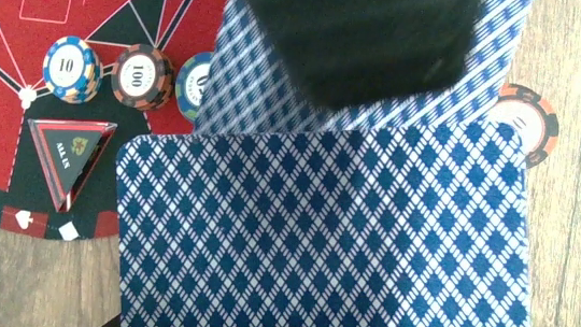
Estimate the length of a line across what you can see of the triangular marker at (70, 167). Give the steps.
Real size ≈ 5.9 cm
Endpoints: (70, 208), (72, 121)
Size in pixels = √((72 - 70)² + (208 - 121)²) = 87 px
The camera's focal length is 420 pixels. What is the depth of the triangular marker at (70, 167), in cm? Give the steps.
Distance = focal length × real size / size in pixels = 420 × 5.9 / 87 = 28.5 cm
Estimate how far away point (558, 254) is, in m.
0.20
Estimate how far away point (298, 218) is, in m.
0.06
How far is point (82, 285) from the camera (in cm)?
28.2
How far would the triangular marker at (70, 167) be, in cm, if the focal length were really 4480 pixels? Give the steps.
Distance = focal length × real size / size in pixels = 4480 × 5.9 / 87 = 303.8 cm
